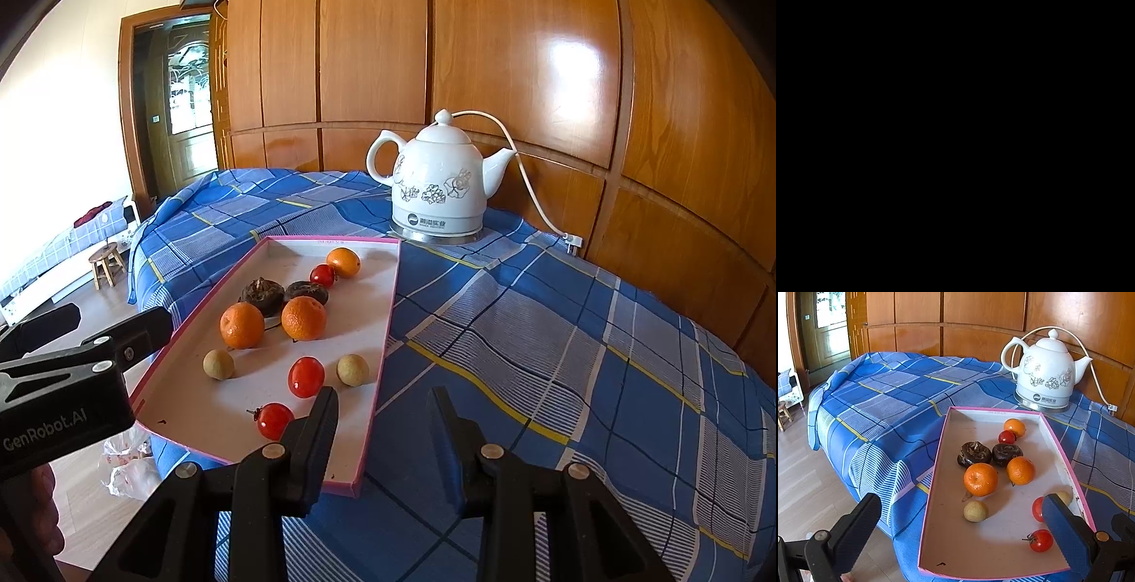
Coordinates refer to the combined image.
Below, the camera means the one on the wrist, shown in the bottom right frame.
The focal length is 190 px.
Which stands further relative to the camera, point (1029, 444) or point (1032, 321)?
point (1032, 321)

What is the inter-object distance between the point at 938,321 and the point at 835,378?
0.498m

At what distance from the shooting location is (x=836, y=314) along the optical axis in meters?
2.847

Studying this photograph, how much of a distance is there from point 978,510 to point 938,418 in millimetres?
227

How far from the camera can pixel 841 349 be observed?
3.269 m

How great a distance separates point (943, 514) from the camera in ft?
0.702

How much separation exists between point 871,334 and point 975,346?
0.872m

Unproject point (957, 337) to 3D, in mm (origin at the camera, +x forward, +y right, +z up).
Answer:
(731, 3, 418)

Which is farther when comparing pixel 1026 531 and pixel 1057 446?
pixel 1057 446

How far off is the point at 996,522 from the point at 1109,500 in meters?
0.185

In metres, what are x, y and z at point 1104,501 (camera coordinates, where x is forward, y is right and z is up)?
(0.211, 0.217, -0.096)

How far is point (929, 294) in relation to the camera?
69.4 centimetres

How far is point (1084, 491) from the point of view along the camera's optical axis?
233 millimetres

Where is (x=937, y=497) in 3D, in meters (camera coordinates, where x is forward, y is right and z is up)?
(0.229, -0.023, -0.075)

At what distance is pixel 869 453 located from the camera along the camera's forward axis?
292 millimetres

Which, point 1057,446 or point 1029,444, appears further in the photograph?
point 1029,444

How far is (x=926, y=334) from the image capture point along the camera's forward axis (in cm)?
82.3

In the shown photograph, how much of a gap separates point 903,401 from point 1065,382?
1.276 ft

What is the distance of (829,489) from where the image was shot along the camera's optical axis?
85.2cm

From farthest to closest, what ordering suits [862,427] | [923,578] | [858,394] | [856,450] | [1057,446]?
[858,394], [862,427], [856,450], [1057,446], [923,578]

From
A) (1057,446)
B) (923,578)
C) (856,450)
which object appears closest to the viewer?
(923,578)

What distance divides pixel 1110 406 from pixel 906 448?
55.5 cm

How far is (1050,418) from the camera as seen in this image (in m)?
0.398
